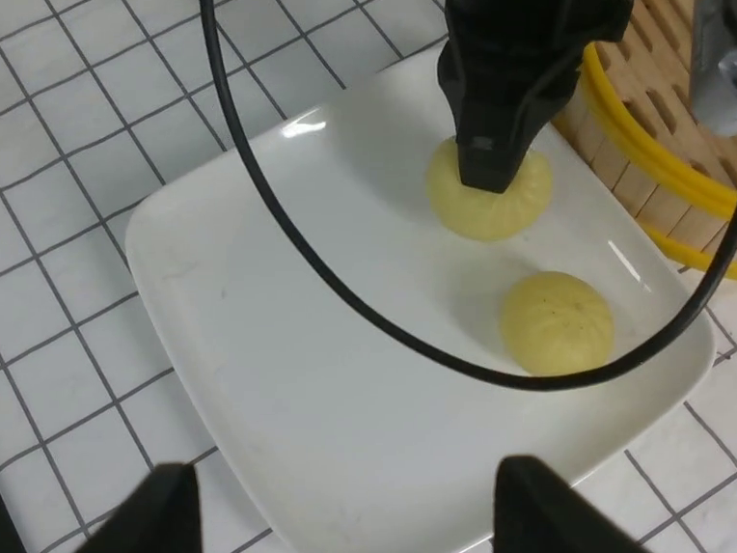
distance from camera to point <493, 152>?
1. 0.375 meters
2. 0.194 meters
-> 1
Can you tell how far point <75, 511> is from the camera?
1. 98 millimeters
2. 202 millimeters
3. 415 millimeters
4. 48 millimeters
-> 3
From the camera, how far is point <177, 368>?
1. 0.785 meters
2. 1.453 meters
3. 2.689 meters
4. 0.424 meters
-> 4
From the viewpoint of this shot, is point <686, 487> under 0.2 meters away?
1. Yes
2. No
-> 2
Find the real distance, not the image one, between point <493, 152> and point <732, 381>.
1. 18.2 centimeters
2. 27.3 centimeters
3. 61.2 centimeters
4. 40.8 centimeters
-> 1
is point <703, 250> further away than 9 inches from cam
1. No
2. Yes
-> 2
